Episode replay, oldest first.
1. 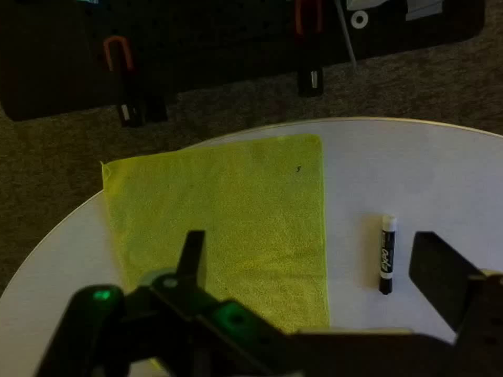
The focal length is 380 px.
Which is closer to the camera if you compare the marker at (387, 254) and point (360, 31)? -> Point (360, 31)
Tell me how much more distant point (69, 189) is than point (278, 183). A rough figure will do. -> 91 cm
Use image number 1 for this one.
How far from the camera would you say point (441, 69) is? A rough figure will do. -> 121 cm
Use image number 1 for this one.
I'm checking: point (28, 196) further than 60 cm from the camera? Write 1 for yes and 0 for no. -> 1
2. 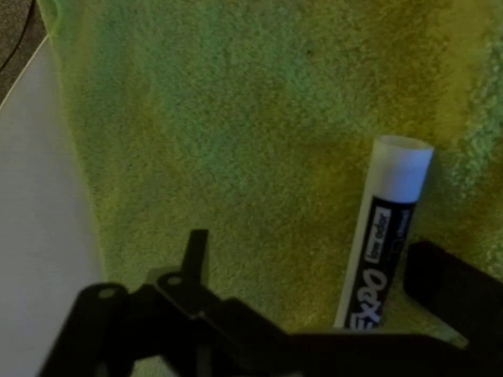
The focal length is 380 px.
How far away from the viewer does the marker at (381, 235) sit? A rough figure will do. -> 15 cm
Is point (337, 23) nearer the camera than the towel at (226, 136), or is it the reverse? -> Point (337, 23)
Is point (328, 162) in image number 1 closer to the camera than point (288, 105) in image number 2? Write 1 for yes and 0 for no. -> 0
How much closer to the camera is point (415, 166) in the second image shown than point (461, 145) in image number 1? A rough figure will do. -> 37 cm
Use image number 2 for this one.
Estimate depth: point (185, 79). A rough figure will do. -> 17 cm
